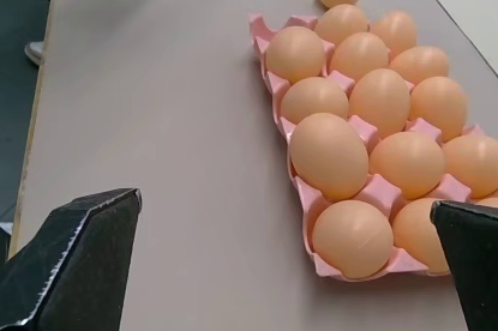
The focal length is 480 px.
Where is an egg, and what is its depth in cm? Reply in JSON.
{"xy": [352, 236], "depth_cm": 22.5}
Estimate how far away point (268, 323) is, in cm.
22.7
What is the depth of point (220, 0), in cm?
42.6
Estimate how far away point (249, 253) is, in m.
0.25
